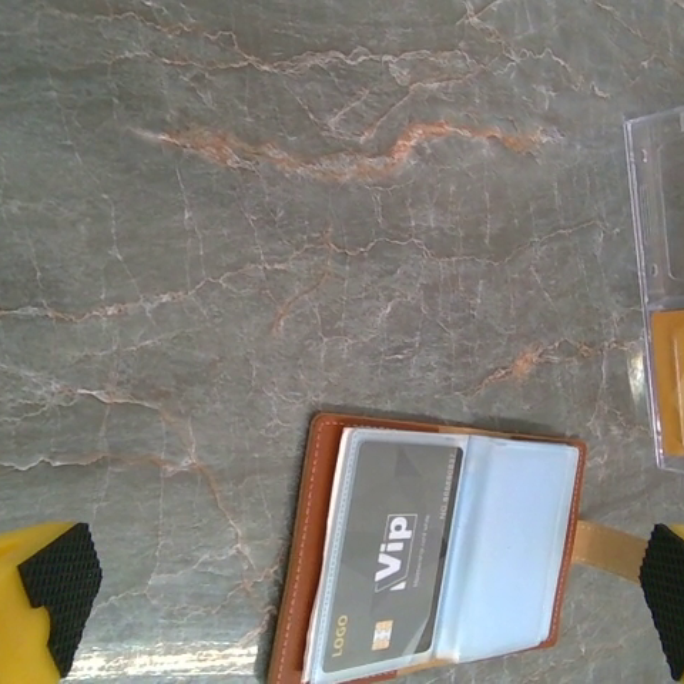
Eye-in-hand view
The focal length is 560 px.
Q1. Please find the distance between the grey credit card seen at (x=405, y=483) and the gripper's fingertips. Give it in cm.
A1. 12.6 centimetres.

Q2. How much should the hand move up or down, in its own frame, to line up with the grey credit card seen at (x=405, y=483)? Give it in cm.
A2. Down by 7.2 centimetres.

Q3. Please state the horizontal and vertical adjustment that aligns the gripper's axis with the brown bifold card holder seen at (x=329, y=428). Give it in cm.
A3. Left by 1.4 centimetres / down by 4.4 centimetres.

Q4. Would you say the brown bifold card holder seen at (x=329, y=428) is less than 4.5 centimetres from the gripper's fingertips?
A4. no

